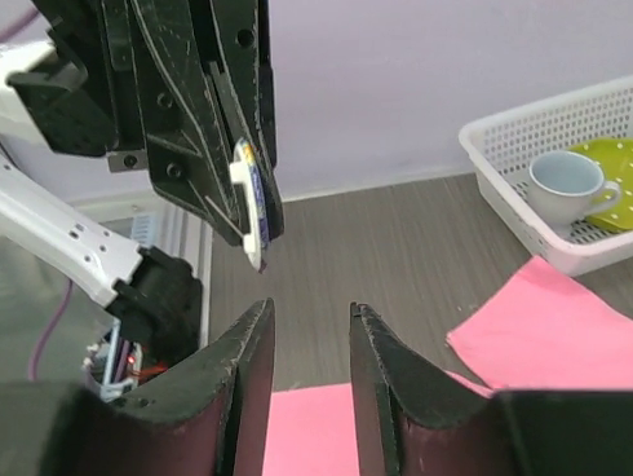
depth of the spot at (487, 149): 73 cm
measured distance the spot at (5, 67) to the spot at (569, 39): 71 cm
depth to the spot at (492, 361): 56 cm
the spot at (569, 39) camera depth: 72 cm
